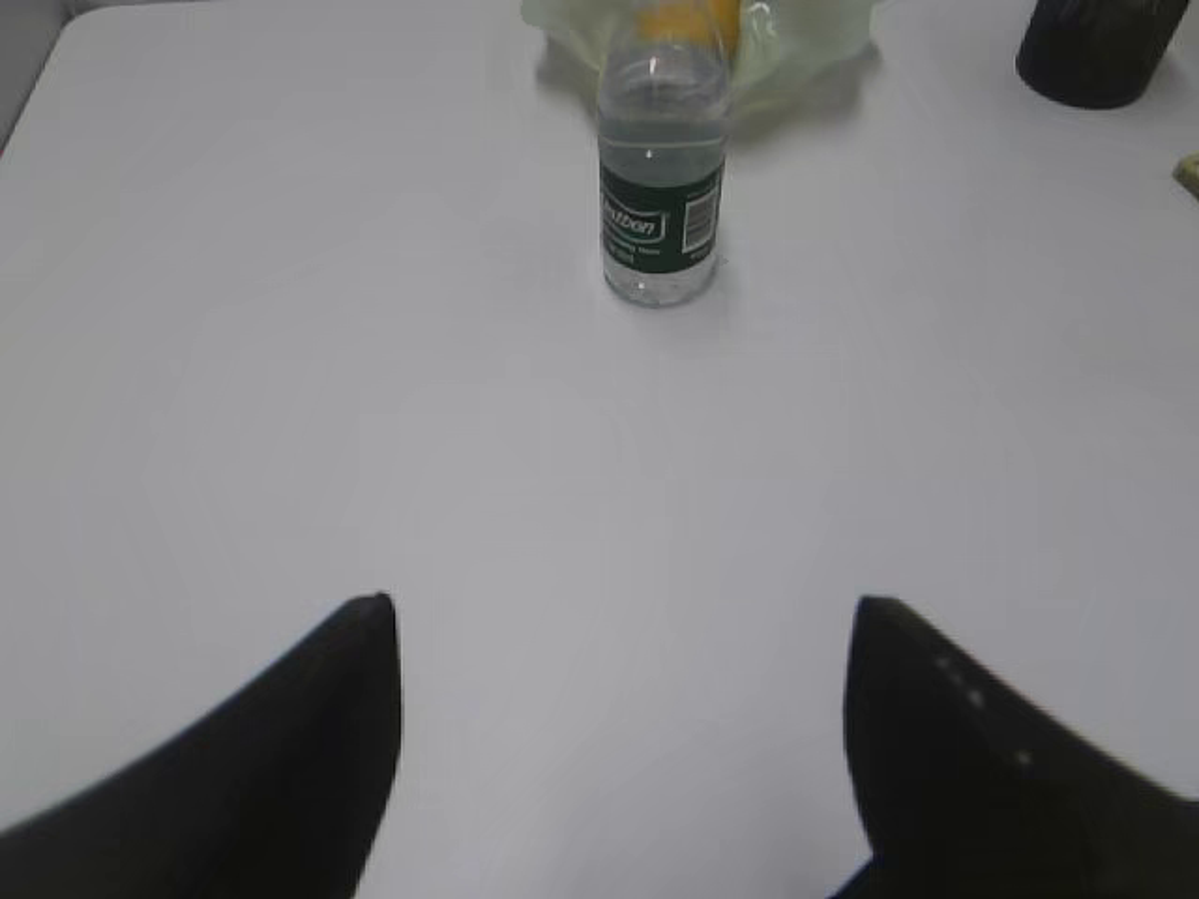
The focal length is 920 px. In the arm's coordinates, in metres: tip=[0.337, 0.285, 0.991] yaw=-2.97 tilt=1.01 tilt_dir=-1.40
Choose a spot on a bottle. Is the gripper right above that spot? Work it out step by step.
Bottle: at (664, 83)
Where the gripper would land: below the picture
Offset right in the picture ≈ 0.022 m
Offset up in the picture ≈ 0.292 m
Picture right, in the arm's axes = (cos(yaw), sin(yaw)) = (cos(-2.97), sin(-2.97)) = (-0.985, -0.171)
Picture up, in the arm's axes = (-sin(yaw), cos(yaw)) = (0.171, -0.985)
Move = offset right × picture right + offset up × picture up = 0.022 × (-0.985, -0.171) + 0.292 × (0.171, -0.985) = (0.028, -0.291) m
Target = tip + move = (0.337, 0.285) + (0.028, -0.291) = (0.365, -0.006) m
Length of the move = √(0.028² + (-0.291)²) = 0.292 m
Lined up (within 0.02 m)? 0.292 ≥ 0.02, so no
